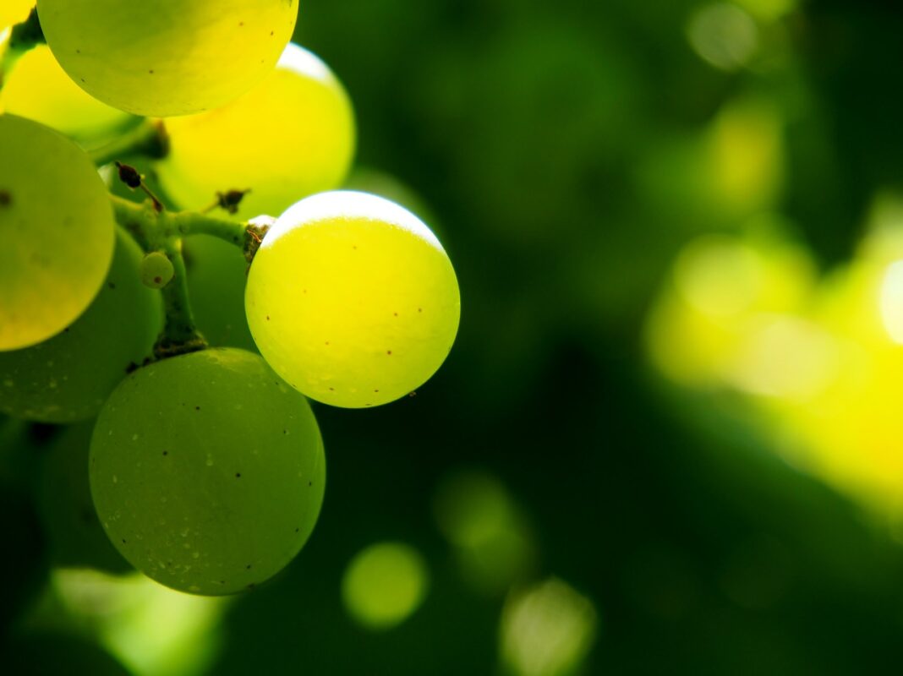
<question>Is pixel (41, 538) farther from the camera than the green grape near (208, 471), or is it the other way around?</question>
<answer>Pixel (41, 538).</answer>
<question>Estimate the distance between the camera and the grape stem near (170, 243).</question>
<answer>9.8 cm.</answer>
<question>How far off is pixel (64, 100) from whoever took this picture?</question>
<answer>10.9 cm.</answer>
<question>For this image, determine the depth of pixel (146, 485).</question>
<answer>9.5 cm.</answer>
